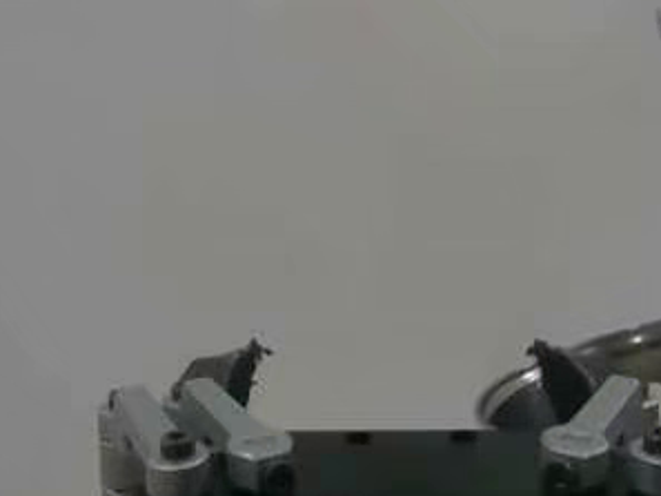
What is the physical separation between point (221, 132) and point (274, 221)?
0.099 m

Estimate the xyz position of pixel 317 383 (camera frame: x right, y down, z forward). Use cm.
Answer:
(-1.2, 12.9, 71.5)

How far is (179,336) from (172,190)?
138 millimetres

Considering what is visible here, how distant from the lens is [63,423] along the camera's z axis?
0.691m

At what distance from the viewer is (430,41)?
724 millimetres

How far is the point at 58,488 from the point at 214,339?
193mm

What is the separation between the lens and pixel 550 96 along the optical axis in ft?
2.424

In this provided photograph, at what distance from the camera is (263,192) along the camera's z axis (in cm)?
70.6

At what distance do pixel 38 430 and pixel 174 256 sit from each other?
19.8cm

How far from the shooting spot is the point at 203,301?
702 millimetres

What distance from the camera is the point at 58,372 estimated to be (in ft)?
2.264

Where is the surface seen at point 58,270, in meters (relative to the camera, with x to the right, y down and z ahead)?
(-0.250, 0.020, 0.687)

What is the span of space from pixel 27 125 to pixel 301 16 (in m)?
0.277

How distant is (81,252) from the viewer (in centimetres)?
68.9

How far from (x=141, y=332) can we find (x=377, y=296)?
225mm

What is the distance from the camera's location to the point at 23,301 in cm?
68.5

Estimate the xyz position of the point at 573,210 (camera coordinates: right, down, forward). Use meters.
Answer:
(0.248, -0.039, 0.740)

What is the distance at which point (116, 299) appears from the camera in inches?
27.31
